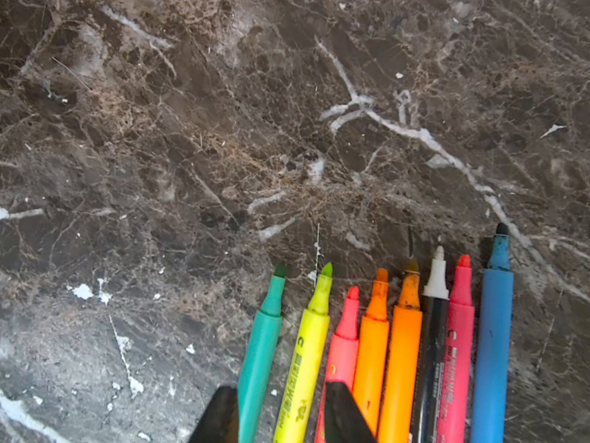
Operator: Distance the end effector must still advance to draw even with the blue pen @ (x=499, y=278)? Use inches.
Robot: It's 3.8 inches.
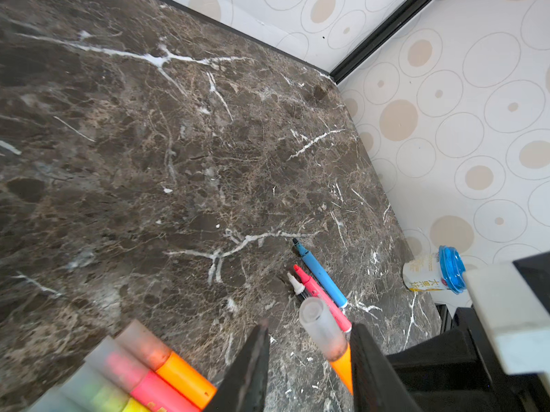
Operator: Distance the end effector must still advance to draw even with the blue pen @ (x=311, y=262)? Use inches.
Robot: It's 7.4 inches.
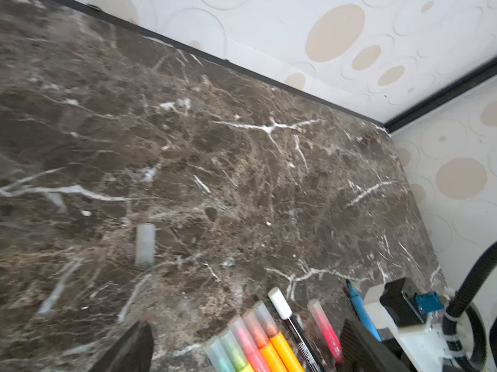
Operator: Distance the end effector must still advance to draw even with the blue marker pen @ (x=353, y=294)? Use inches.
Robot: It's 7.9 inches.
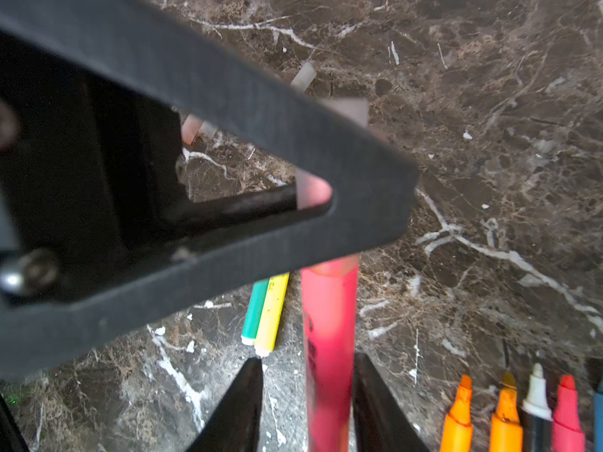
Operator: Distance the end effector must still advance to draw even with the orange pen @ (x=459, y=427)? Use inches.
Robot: It's 1.1 inches.
